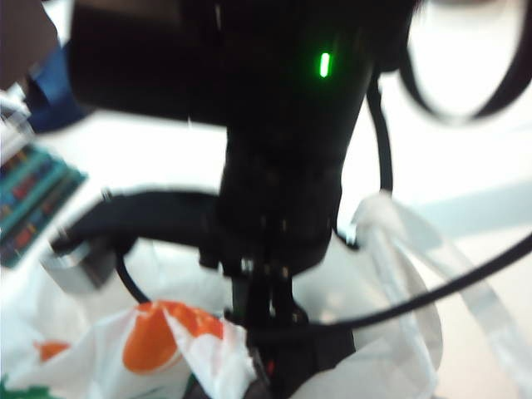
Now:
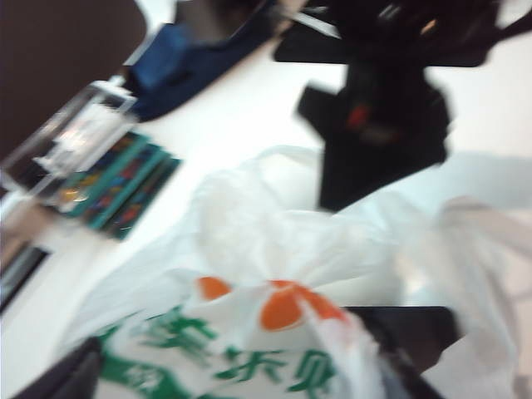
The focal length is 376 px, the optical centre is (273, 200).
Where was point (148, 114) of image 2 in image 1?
[46, 126]
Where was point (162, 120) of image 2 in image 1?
[66, 132]
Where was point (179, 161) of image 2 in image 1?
[84, 176]
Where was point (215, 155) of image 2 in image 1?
[126, 168]
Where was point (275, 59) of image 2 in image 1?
hidden
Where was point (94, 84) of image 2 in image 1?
out of view
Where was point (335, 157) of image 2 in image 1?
moved
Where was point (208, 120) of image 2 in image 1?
[118, 131]
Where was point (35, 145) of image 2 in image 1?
out of view
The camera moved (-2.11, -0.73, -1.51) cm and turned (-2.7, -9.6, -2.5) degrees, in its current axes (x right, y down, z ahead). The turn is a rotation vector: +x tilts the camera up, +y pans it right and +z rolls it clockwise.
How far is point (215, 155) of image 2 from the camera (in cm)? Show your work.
In image 1: (126, 168)
Lens distortion: small
With the camera's turn undone = (126, 168) rotated by (2.7, 9.6, 2.5) degrees = (196, 147)
Shift in x = 196 - 215 = -19 px
Pixels from centre = 196 - 273 = -77 px
Depth = (focal length · move right - pixels from centre · move ahead) / shift = (376 · (-2.11) - (-77) · (-1.51)) / (-19) = (-793.36 - 116.27) / (-19) = -909.63 / (-19) = 47.9 cm
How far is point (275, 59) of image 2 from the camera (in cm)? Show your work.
In image 1: hidden, so can't triangulate
Depth ≈ 55.1 cm
